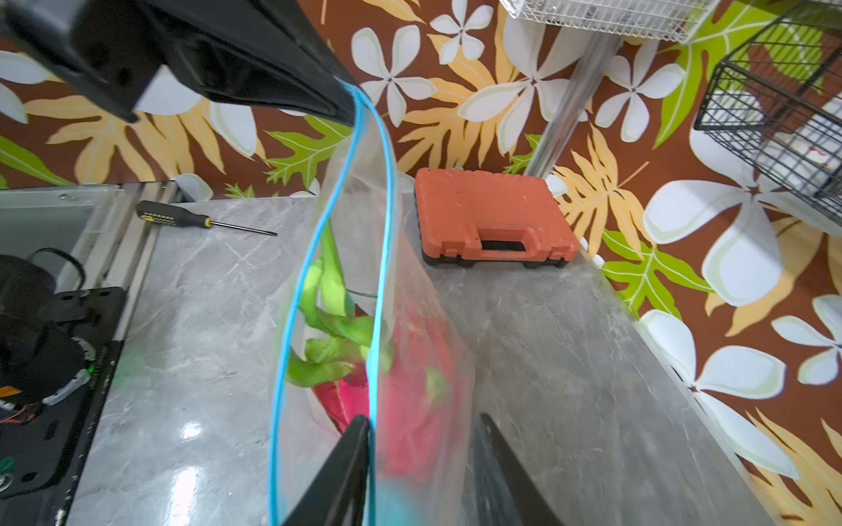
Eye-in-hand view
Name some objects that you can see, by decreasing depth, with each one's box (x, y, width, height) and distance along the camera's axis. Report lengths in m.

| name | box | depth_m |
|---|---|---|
| orange plastic toolbox | [415, 168, 165, 100] | 0.490 |
| black screwdriver | [136, 200, 141, 36] | 0.435 |

